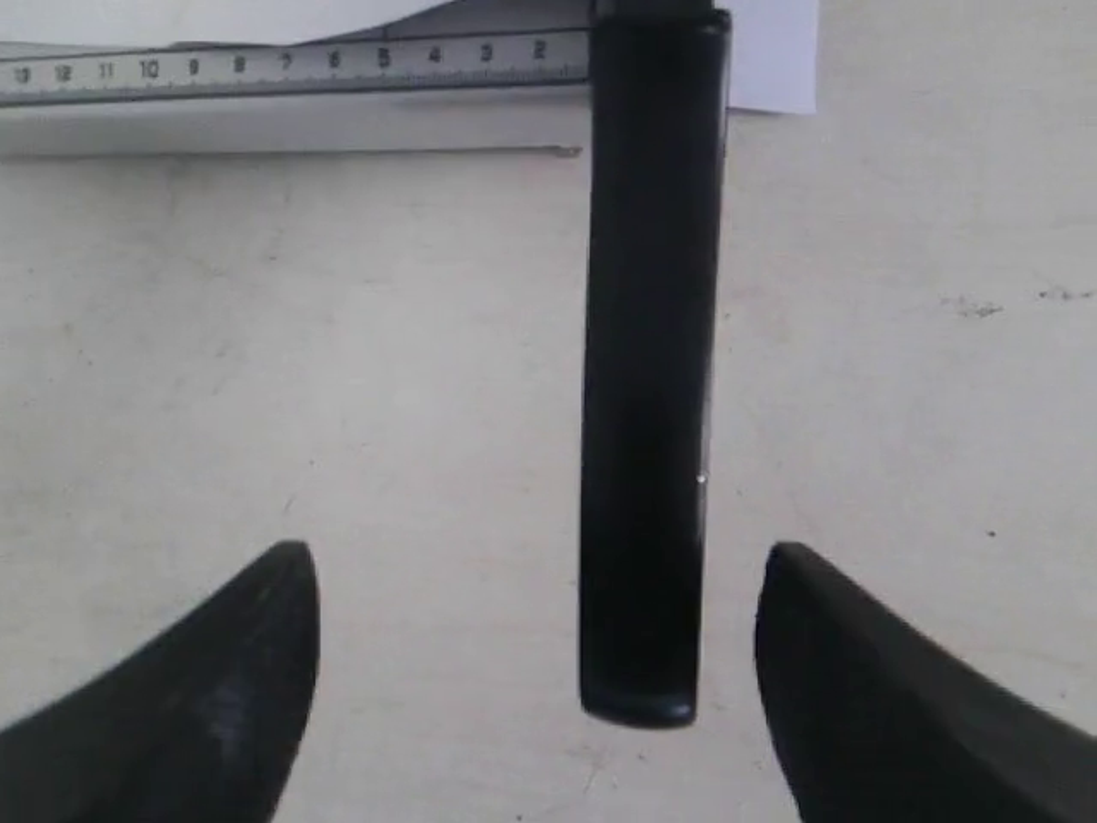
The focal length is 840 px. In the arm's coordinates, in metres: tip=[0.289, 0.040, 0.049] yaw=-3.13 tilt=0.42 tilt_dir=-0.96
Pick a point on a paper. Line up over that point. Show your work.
Paper: at (773, 52)
Spot straight below the gripper: (550, 592)
Gap right in the picture: about 0.034 m
Gap up in the picture: about 0.104 m
Picture right, in the arm's axes = (cos(yaw), sin(yaw)) = (cos(-3.13), sin(-3.13)) = (-1.000, -0.012)
Picture up, in the arm's axes = (-sin(yaw), cos(yaw)) = (0.012, -1.000)
Move = gap right * picture right + gap up * picture up = 0.034 * (-1.000, -0.012) + 0.104 * (0.012, -1.000) = (-0.033, -0.104) m
Target = tip + move = (0.289, 0.040) + (-0.033, -0.104) = (0.256, -0.064) m
Distance to move = sqrt((-0.033)^2 + (-0.104)^2) = 0.109 m
Lined up before moving (within 0.02 m)? 0.109 >= 0.02, so no
